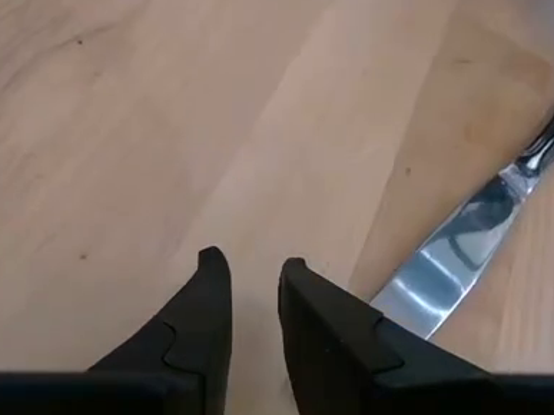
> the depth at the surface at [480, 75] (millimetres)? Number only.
195
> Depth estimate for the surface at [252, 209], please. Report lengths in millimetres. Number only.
135
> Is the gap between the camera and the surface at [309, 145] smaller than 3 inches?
Nope
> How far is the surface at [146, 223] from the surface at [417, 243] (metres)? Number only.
0.08
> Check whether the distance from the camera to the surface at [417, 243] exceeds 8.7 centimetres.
Yep
